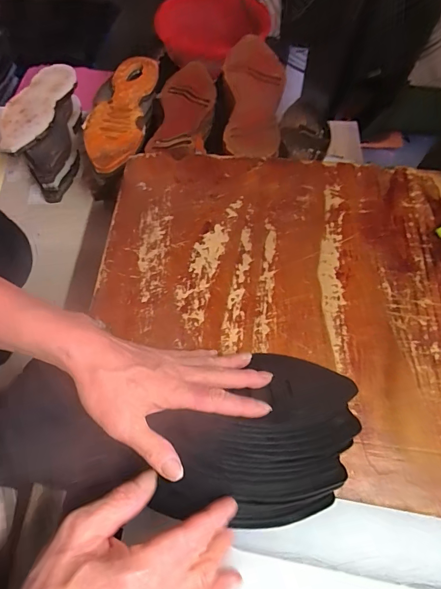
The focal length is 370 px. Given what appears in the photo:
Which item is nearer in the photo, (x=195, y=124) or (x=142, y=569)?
(x=142, y=569)

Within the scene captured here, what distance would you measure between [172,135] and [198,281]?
32.3cm

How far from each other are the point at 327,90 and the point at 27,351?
1.137 meters

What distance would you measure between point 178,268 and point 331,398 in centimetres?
22.3

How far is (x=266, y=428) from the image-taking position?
314mm

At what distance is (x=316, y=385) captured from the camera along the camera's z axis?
37.1 centimetres

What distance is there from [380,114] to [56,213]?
64.27 inches

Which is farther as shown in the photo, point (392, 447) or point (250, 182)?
point (250, 182)

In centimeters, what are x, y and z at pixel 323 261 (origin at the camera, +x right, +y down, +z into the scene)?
(12.0, -3.8, 46.3)

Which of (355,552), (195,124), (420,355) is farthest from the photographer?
(195,124)

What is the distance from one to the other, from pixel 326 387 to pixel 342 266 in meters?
0.159

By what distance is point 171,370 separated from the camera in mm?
314

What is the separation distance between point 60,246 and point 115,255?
30.2cm

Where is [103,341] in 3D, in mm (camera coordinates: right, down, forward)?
(-100, 40, 300)

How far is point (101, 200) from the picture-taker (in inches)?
29.13

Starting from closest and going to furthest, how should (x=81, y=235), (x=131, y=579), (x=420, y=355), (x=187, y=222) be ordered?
1. (x=131, y=579)
2. (x=420, y=355)
3. (x=187, y=222)
4. (x=81, y=235)

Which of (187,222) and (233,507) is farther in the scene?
(187,222)

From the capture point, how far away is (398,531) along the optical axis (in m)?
0.313

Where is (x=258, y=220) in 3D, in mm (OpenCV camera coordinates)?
(45, -94, 486)

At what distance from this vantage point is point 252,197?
500mm

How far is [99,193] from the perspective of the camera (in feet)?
2.412

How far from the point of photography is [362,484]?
34.9 centimetres

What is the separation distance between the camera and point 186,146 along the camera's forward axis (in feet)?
2.072
